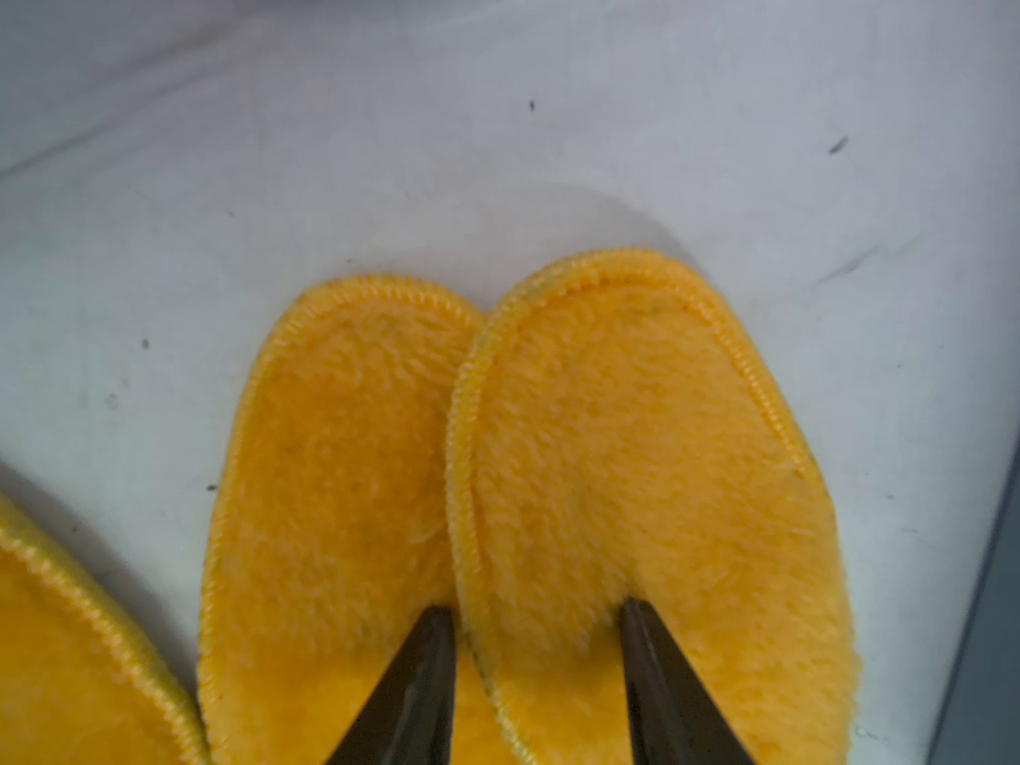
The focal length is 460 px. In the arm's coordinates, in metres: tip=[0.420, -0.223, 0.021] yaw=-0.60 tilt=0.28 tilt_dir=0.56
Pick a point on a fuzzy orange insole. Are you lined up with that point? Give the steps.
Fuzzy orange insole: pixel (633, 472)
Spot straight below the gripper: (521, 621)
Error right in the image ≈ 0.022 m
Error up in the image ≈ 0.030 m
Image right, in the arm's axes = (cos(yaw), sin(yaw)) = (cos(-0.60), sin(-0.60)) = (0.825, -0.565)
Image up, in the arm's axes = (-sin(yaw), cos(yaw)) = (0.565, 0.825)
Move = error right · image right + error up · image up = 0.022 · (0.825, -0.565) + 0.030 · (0.565, 0.825) = (0.035, 0.012) m
Target = tip + move = (0.420, -0.223) + (0.035, 0.012) = (0.455, -0.211) m
Length of the move = √(0.035² + 0.012²) = 0.037 m
Lined up (within 0.02 m)? 0.037 ≥ 0.02, so no
